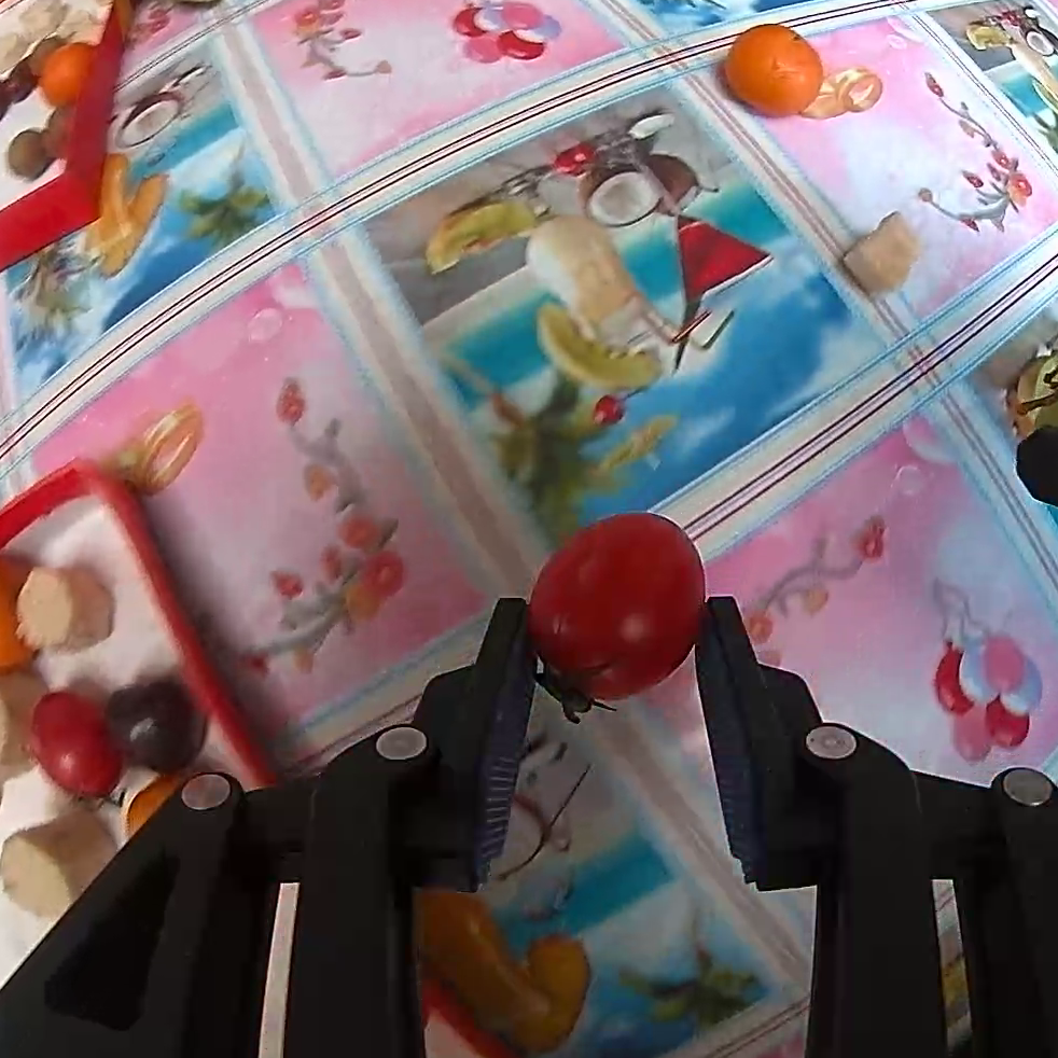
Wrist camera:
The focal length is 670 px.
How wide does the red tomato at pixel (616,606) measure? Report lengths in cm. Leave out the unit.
3.2
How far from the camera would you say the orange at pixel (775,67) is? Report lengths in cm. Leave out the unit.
20.2
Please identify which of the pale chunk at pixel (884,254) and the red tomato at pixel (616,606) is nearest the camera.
red tomato
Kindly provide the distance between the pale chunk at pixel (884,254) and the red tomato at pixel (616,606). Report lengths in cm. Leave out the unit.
14.8
